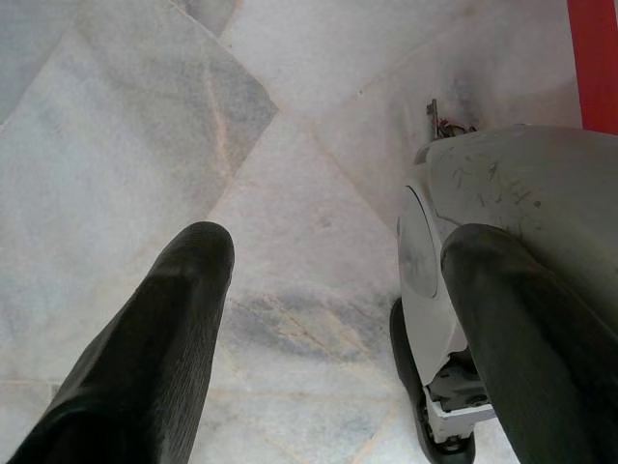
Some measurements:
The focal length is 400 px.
depth from camera for the spot at (93,274)
Report lengths in mm. No need to be exact. Don't use digits. -> Five hundred forty millimetres
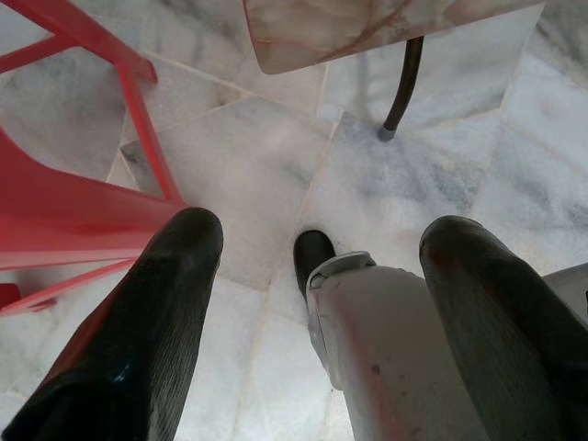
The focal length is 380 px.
depth from camera for the spot at (446,150)
Report lengths in mm. No need to be exact. Don't use digits. -> Six hundred forty-five millimetres
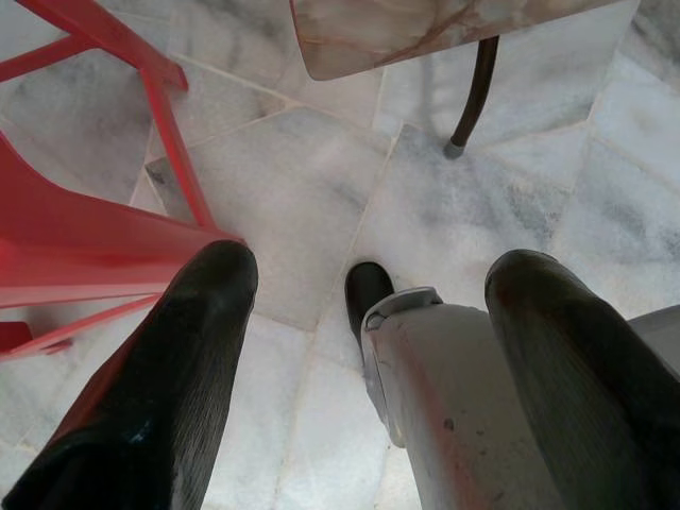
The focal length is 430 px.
depth from camera for the spot at (534,240)
Report lengths in mm. No need to be exact. Don't use digits. -> Six hundred forty-four millimetres
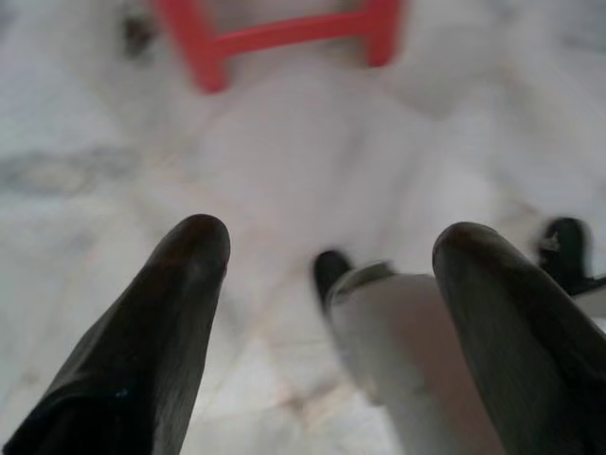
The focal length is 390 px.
depth from camera for the spot at (296,324)
Report lengths in mm. No need to be exact. Don't use digits. -> Six hundred three millimetres
